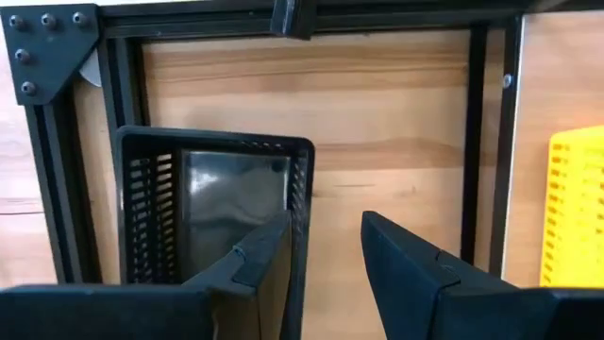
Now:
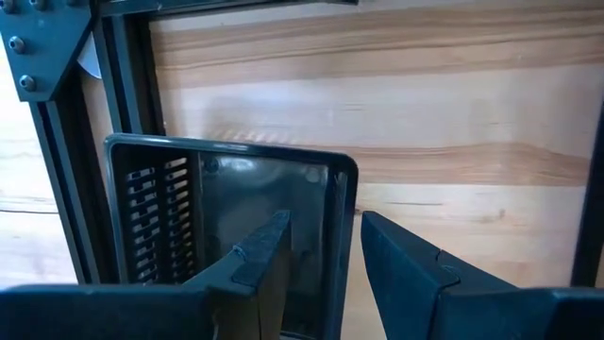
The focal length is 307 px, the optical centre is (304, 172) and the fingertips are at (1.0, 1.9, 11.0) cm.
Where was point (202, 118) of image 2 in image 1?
[183, 120]
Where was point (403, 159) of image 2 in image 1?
[342, 151]
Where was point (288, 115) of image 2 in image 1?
[254, 120]
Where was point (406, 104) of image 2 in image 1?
[343, 111]
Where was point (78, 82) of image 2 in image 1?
[71, 91]
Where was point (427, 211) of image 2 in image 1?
[363, 191]
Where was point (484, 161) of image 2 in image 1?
[398, 152]
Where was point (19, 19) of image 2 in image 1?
[28, 35]
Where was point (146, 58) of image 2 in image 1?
[140, 72]
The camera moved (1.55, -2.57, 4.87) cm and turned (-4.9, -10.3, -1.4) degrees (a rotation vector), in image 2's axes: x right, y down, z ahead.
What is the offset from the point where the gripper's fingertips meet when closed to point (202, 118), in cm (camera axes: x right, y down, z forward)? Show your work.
Match in image 1: (183, 120)
Lens distortion: small
With the camera's turn undone = (183, 120) rotated by (4.9, 10.3, 1.4) degrees = (243, 94)
Shift in x = 243 − 202 = 41 px
Pixels from centre = 243 − 304 = -61 px
Depth = (focal length × move right − pixels from centre × move ahead) / shift = (307 × 1.55 − (-61) × 4.87) / 41 = (475.85 − (-297.07)) / 41 = 772.92 / 41 = 18.9 cm
Right of the camera = (x − centre x) × depth / focal length = (202 − 304) × 18.9 / 307 = -6.3 cm
Down from the camera = (y − centre y) × depth / focal length = (118 − 172) × 18.9 / 307 = -3.3 cm
From the fingertips = (right, down, depth) − fingertips = (-6.3, -3.3, 18.9) − (1.0, 1.9, 11.0) = (-7.3, -5.2, 7.9) cm
Would the fingertips close on that exact spot? no
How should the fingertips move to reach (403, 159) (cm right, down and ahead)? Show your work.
Match in image 1: (342, 151)
Lens distortion: small
With the camera's turn undone = (342, 151) rotated by (4.9, 10.3, 1.4) degrees = (402, 125)
Shift in y = 125 − 159 = -34 px
Pixels from centre = 125 − 172 = -47 px
Depth = (focal length × move down − pixels from centre × move ahead) / shift = (307 × (-2.57) − (-47) × 4.87) / (-34) = (-788.99 − (-228.89)) / (-34) = -560.1 / (-34) = 16.5 cm
Right of the camera = (x − centre x) × depth / focal length = (403 − 304) × 16.5 / 307 = 5.3 cm
Down from the camera = (y − centre y) × depth / focal length = (159 − 172) × 16.5 / 307 = -0.7 cm
From the fingertips = (right, down, depth) − fingertips = (5.3, -0.7, 16.5) − (1.0, 1.9, 11.0) = (4.3, -2.6, 5.5) cm
Would the fingertips close on that exact spot? no
